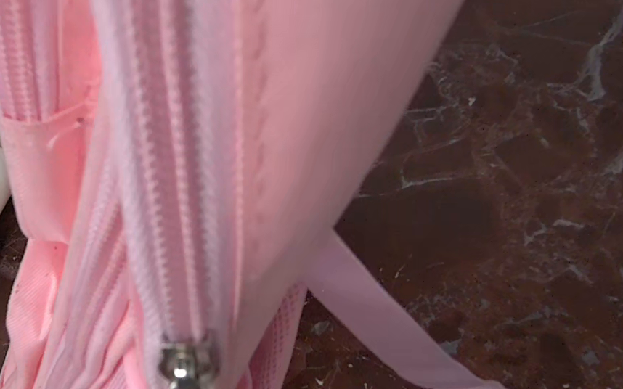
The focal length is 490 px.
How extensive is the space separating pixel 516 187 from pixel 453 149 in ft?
0.146

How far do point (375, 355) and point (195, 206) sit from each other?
0.879 feet

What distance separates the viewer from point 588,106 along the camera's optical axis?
14.87 inches

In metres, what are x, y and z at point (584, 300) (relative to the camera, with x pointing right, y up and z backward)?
(0.147, -0.057, -0.324)

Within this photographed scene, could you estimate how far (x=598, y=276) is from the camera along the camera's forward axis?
329 mm

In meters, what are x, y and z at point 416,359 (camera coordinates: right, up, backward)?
(0.057, -0.092, -0.313)

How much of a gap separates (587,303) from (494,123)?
0.121m

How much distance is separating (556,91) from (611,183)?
2.69 inches

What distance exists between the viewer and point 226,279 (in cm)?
7.6

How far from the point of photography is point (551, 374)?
12.10 inches

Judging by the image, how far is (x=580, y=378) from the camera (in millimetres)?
306

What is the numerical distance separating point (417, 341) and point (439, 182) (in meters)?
0.103

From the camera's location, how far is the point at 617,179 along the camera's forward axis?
13.93 inches

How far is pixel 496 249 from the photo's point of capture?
0.340 metres

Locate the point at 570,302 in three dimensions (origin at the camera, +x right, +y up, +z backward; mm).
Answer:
(140, -59, -324)

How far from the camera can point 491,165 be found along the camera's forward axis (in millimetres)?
365

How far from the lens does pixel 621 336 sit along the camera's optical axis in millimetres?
314
